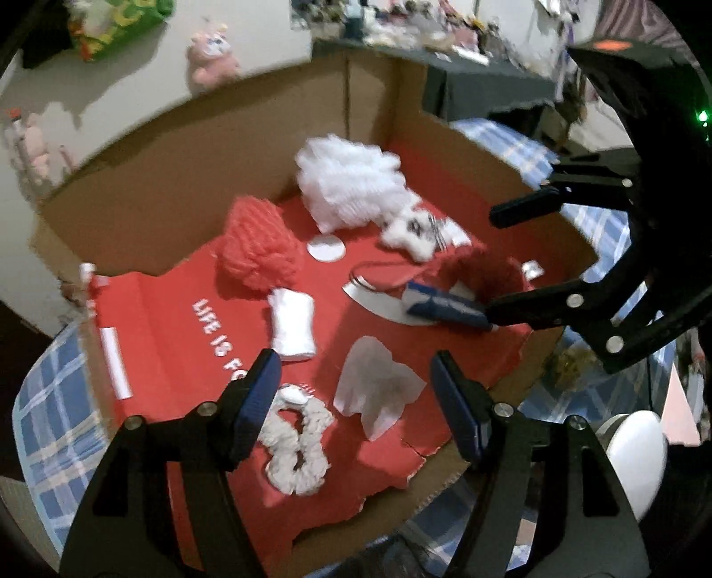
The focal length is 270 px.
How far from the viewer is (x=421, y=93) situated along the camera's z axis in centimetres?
22.8

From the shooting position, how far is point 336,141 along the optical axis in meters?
0.223

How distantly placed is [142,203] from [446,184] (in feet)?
0.942

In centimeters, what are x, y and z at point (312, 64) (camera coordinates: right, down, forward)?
(-3.4, -17.9, 16.9)

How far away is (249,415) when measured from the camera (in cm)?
7.9

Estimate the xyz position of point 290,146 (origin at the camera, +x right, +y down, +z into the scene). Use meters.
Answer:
(-0.057, -0.124, 0.223)

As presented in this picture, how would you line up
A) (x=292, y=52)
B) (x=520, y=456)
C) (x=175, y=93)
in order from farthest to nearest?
(x=292, y=52), (x=175, y=93), (x=520, y=456)

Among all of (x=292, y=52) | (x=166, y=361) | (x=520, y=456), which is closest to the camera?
(x=520, y=456)

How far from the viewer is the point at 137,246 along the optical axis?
179mm

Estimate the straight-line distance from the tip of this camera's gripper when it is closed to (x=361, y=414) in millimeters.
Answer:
52

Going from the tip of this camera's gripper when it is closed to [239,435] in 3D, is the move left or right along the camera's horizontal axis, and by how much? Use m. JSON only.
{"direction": "left", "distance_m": 0.035}

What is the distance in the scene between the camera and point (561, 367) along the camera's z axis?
17.3 cm

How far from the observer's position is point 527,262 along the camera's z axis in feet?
0.694

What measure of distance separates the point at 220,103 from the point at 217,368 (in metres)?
0.195

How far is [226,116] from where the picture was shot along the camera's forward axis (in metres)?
0.162

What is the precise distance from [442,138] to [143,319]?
320 mm

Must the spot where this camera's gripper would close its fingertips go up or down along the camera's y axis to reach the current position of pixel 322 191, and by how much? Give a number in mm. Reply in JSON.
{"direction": "up", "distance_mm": 106}

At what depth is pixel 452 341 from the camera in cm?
19.6

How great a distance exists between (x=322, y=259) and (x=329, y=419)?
5.09 inches

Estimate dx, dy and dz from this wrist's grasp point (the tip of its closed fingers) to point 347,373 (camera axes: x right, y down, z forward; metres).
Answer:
(-0.003, 0.020, 0.034)

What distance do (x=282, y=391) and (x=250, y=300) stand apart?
0.083 m

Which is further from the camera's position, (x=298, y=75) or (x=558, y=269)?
(x=558, y=269)

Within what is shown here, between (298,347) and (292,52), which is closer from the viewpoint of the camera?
(298,347)

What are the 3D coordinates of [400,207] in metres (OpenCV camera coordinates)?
(0.042, -0.069, 0.239)

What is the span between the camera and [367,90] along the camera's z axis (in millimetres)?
222

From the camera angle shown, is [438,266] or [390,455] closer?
[390,455]

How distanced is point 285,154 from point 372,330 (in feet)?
0.563
